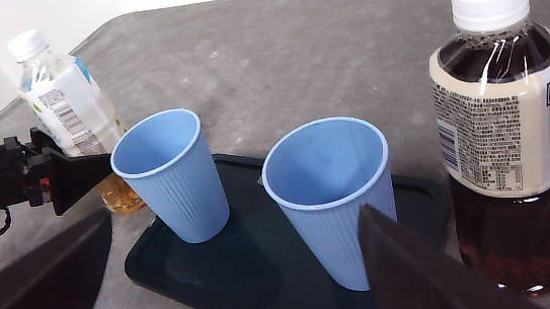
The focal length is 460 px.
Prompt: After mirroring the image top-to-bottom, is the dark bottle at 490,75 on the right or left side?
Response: right

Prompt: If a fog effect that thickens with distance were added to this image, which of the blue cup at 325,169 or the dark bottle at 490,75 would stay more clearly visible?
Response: the dark bottle

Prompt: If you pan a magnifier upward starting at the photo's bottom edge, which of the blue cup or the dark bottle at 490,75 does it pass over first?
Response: the blue cup

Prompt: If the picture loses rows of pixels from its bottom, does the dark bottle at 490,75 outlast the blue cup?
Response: yes

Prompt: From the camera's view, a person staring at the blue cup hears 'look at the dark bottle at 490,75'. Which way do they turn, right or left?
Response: right

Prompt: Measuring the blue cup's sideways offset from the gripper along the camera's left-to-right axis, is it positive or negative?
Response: positive

